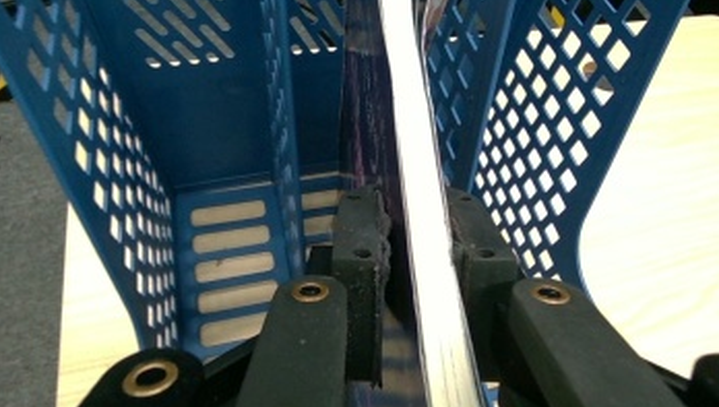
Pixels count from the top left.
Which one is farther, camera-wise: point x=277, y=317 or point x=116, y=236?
Point x=116, y=236, it's more distant.
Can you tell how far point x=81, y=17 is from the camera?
Roughly 20.7 cm from the viewpoint.
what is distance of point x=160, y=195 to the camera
About 31.4 cm.
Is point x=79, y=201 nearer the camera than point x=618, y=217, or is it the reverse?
Closer: point x=79, y=201
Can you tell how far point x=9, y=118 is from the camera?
It's 113.5 cm away.
